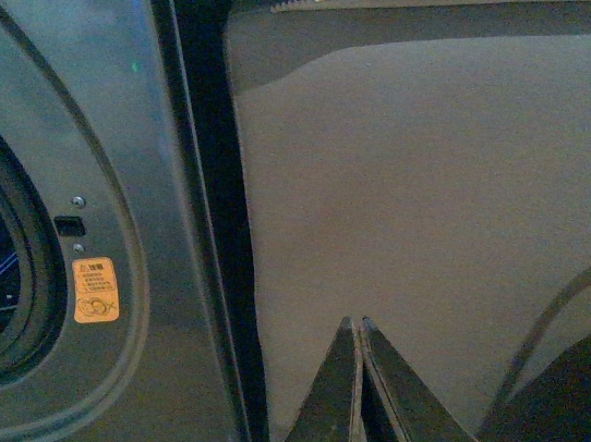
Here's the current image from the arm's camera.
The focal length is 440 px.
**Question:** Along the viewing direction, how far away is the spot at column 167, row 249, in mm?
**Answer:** 313 mm

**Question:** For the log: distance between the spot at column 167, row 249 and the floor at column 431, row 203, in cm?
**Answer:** 18.8 cm

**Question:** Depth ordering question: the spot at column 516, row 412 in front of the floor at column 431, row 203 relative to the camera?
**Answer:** No

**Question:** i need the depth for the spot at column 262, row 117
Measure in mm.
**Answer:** 278 mm

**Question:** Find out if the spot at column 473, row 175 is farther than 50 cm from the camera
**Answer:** No

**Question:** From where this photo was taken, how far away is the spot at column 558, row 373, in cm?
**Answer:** 36.1 cm

